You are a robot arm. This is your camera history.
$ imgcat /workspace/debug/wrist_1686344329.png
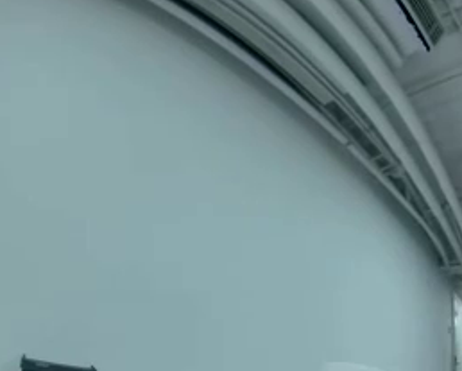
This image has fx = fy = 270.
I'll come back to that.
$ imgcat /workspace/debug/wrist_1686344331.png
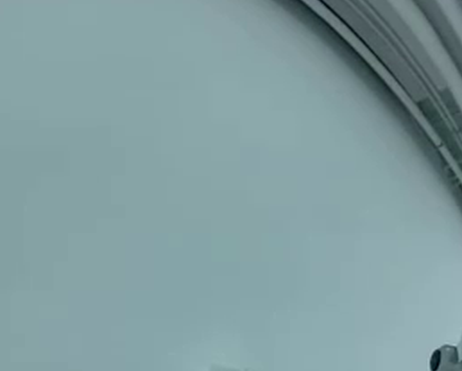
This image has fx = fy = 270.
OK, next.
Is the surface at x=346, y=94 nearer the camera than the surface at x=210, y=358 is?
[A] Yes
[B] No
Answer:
B
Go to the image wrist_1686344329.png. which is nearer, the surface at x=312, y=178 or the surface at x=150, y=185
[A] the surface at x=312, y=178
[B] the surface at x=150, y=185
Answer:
B
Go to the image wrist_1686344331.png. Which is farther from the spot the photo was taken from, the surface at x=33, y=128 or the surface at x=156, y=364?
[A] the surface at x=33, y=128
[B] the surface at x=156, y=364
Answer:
A
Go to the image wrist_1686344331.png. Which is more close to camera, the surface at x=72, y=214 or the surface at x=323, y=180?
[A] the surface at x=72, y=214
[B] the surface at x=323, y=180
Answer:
A
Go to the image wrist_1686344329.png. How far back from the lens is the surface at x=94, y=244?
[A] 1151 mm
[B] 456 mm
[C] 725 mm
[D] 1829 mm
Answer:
C
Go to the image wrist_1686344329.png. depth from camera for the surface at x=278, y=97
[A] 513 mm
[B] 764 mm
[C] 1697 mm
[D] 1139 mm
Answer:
C
